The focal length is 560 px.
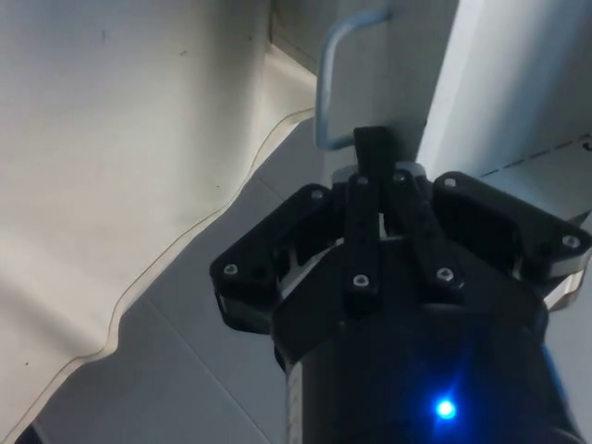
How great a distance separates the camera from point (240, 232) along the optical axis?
1.390 metres

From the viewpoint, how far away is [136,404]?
1295 millimetres

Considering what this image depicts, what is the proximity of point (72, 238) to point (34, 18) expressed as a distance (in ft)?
0.707

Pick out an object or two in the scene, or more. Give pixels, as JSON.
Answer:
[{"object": "handle", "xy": [324, 81]}]

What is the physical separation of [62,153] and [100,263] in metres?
0.152

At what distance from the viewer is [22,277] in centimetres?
51.7

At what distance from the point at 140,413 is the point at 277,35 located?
1018mm

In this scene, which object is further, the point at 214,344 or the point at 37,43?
the point at 214,344

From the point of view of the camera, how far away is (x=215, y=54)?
49.8cm

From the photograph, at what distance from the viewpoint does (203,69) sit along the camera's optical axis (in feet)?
1.653

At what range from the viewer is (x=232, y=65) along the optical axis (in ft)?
1.670

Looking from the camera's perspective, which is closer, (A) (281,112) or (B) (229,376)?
(A) (281,112)

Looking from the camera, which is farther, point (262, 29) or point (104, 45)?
point (262, 29)

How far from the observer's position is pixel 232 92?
53.0 centimetres

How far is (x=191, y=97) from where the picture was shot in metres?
0.517

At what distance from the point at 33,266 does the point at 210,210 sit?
0.193 m

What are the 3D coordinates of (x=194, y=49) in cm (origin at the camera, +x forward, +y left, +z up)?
(48.7, 8.9, 15.7)

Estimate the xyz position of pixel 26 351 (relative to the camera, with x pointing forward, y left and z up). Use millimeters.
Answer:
(587, 281, -124)
